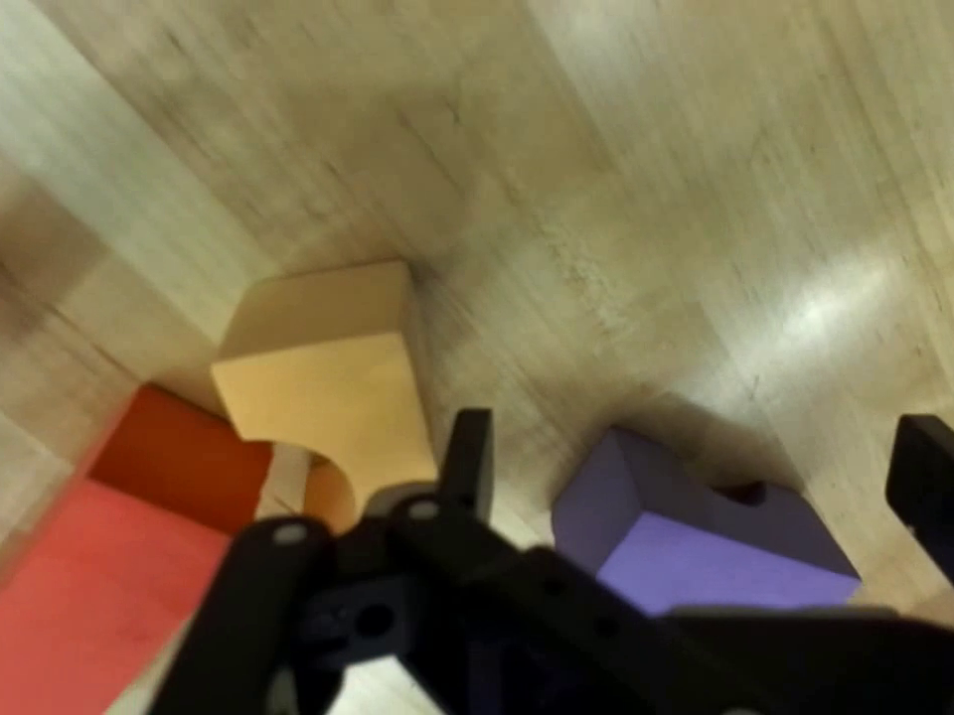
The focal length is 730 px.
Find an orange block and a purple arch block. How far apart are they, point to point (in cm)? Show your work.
Orange block: at (342, 397), depth ≈ 14.7 cm
Purple arch block: at (719, 566), depth ≈ 19.0 cm
Gap across the image ≈ 9.7 cm
Depth gap = 19.0 - 14.7 = 4.3 cm
Distance = sqrt(gap across the image^2 + depth gap^2) = sqrt(9.7^2 + 4.3^2) = 10.6 cm
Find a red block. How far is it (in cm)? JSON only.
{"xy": [94, 607], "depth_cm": 16.4}
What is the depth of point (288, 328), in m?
0.147
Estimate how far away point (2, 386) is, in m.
0.174
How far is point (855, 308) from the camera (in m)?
0.202
